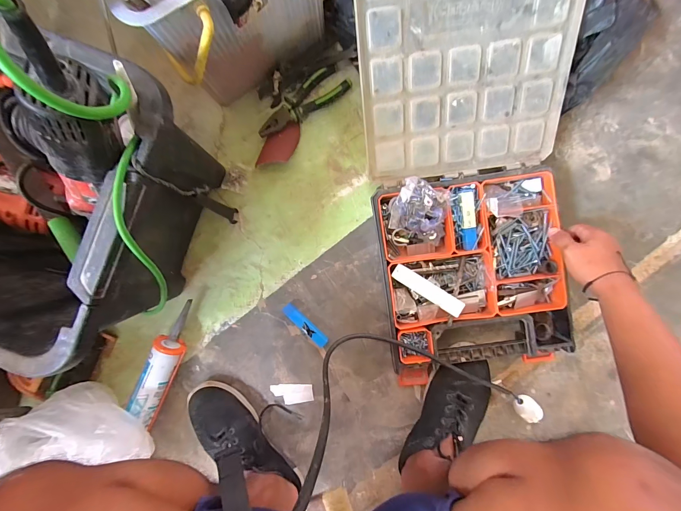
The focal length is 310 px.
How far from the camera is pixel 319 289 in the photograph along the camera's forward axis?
1.820ft

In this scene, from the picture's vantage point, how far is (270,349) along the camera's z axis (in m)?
0.560

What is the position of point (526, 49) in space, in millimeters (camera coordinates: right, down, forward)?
(257, -285, 429)

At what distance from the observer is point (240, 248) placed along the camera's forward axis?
1.830 feet

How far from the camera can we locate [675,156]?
20.84 inches

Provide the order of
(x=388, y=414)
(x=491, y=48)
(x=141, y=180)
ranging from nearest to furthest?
(x=141, y=180) < (x=491, y=48) < (x=388, y=414)

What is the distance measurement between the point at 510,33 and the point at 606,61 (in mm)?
155

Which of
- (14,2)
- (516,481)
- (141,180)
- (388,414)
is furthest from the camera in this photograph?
(388,414)

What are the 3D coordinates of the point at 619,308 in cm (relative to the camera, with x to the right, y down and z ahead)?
(34.1, 6.5, 38.0)

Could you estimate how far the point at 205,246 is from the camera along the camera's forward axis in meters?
0.558

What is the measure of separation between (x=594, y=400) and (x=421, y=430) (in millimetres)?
323

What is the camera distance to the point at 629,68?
0.526m

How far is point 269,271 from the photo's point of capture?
0.557 metres

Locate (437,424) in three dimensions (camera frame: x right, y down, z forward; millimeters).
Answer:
(157, 274, 504)

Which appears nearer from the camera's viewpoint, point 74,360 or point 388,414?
point 74,360

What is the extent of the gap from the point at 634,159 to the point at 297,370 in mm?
694

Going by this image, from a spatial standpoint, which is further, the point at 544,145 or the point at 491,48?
the point at 544,145

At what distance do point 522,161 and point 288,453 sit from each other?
645mm

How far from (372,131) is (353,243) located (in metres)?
0.185

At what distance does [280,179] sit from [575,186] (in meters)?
0.511

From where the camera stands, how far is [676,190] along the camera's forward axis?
0.531 m

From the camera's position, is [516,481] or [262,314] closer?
[516,481]

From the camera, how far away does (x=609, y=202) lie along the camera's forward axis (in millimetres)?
539
